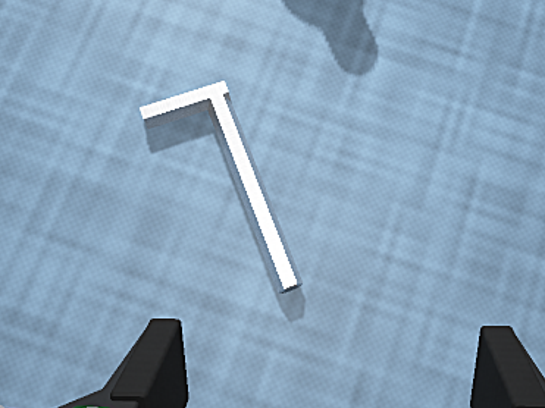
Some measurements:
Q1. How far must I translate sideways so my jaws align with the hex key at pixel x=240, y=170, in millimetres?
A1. left: 30 millimetres

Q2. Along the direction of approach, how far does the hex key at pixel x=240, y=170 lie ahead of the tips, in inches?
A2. about 3.3 inches

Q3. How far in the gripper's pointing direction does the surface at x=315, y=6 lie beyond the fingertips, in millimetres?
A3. about 133 millimetres

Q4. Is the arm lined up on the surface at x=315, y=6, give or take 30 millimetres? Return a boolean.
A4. false

